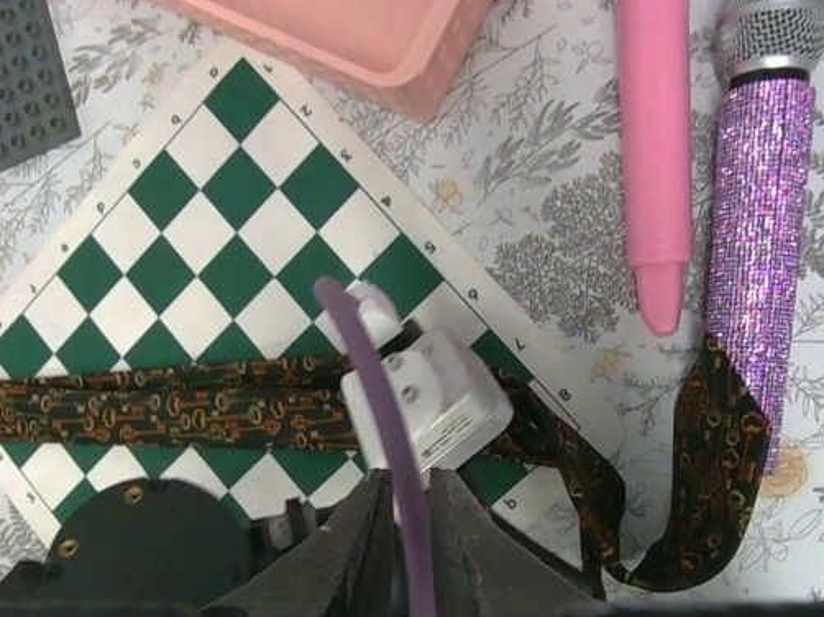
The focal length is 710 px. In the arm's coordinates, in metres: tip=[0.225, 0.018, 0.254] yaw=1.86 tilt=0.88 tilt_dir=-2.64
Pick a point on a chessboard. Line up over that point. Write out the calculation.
Chessboard: at (245, 204)
Spot straight below the gripper: (529, 419)
Gap right in the image: about -0.168 m
Gap up in the image: about 0.129 m
Image right, in the arm's axes = (cos(yaw), sin(yaw)) = (cos(1.86), sin(1.86)) = (-0.285, 0.958)
Image up, in the arm's axes = (-sin(yaw), cos(yaw)) = (-0.958, -0.285)
Move = gap right * image right + gap up * image up = -0.168 * (-0.285, 0.958) + 0.129 * (-0.958, -0.285) = (-0.076, -0.198) m
New position = tip + move = (0.225, 0.018) + (-0.076, -0.198) = (0.149, -0.180) m
Length of the move = sqrt((-0.076)^2 + (-0.198)^2) = 0.212 m
Lined up already (within 0.02 m)? 0.212 >= 0.02, so no
